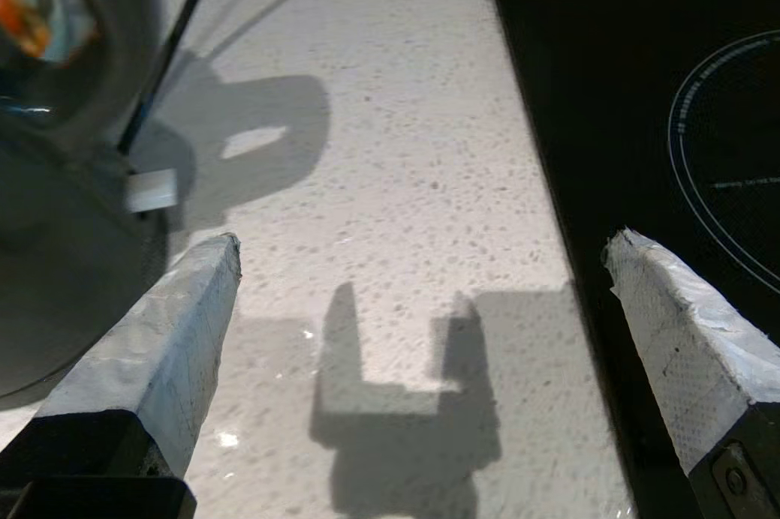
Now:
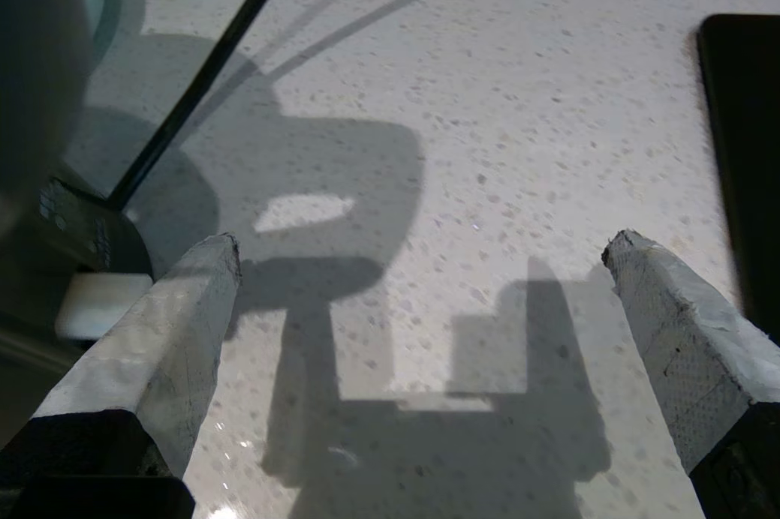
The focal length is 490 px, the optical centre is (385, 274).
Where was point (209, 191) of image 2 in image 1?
[183, 141]
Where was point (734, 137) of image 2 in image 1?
[522, 44]
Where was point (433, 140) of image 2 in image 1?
[333, 81]
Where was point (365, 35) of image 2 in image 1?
[270, 20]
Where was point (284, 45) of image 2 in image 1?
[211, 36]
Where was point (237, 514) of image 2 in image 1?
[254, 317]
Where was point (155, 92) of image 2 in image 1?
hidden
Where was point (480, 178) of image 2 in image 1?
[369, 99]
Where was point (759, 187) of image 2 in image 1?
[539, 70]
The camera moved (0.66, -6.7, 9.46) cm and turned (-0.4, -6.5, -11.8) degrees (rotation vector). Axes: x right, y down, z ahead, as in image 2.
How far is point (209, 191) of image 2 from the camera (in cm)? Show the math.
Same point in image 1: (183, 141)
Lens distortion: small
Without the rotation = (183, 141) rotated by (0.4, 6.5, 11.8) degrees = (275, 110)
Parallax in y = 110 - 191 = -81 px
Pixels from centre = 110 - 274 = -164 px
Depth = (focal length * move down - pixels from centre * move ahead) / parallax = (490 * (-6.7) - (-164) * 9.46) / (-81) = (-3283 - (-1551.44)) / (-81) = -1731.56 / (-81) = 21.4 cm
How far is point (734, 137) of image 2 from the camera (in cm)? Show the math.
Same point in image 1: (522, 44)
Lens distortion: small
Without the rotation = (522, 44) rotated by (0.4, 6.5, 11.8) degrees = (632, 70)
Parallax in x = 632 - 734 = -102 px
Pixels from centre = 632 - 385 = 247 px
Depth = (focal length * move right - pixels from centre * move ahead) / parallax = (490 * 0.66 - 247 * 9.46) / (-102) = (323.4 - 2336.62) / (-102) = -2013.22 / (-102) = 19.7 cm
